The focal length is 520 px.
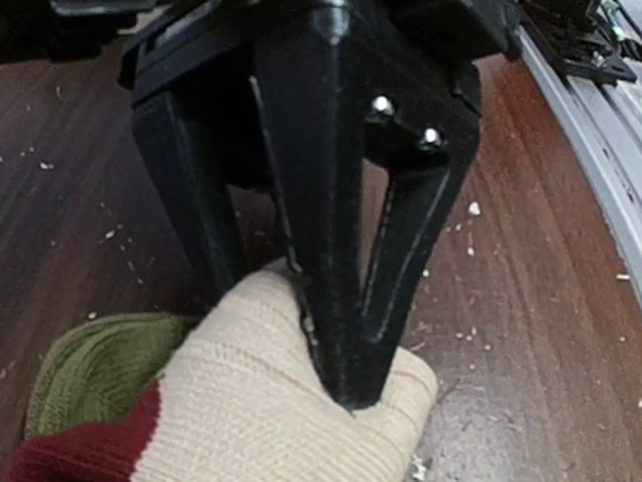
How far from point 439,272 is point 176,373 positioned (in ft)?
0.360

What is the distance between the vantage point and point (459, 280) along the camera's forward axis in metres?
0.176

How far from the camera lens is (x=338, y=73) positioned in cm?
8.8

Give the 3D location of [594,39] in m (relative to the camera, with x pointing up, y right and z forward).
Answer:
(0.150, 0.205, 0.331)

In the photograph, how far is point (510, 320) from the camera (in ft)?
0.545

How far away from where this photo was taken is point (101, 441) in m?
0.080

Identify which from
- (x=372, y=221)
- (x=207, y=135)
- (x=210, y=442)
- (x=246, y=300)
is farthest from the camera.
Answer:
(x=372, y=221)

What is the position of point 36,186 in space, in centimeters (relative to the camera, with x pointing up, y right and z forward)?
(2.3, -11.6, 18.9)

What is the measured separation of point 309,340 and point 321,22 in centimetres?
6.1

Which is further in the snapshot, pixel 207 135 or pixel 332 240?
pixel 207 135

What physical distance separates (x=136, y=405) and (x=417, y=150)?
82mm

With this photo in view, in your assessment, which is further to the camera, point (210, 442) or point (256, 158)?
point (256, 158)

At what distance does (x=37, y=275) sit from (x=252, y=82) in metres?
0.102

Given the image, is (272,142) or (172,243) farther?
(172,243)

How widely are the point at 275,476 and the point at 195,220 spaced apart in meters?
0.064

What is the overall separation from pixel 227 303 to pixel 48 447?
0.047m

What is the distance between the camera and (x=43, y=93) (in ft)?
0.778

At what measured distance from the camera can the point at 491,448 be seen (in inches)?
5.23

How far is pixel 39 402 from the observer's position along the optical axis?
4.60 inches

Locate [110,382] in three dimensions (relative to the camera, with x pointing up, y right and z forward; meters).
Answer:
(-0.037, -0.055, 0.125)

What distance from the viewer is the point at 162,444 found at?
78 millimetres

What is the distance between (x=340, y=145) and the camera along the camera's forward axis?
0.301ft

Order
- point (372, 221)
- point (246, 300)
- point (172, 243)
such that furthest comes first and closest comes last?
point (372, 221) → point (172, 243) → point (246, 300)
